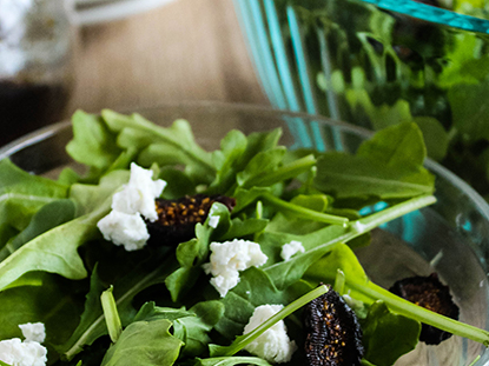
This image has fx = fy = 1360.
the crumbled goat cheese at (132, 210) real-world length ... 0.020 meters.
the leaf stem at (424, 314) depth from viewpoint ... 0.331 meters.
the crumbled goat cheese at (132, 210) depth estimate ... 0.343 meters.
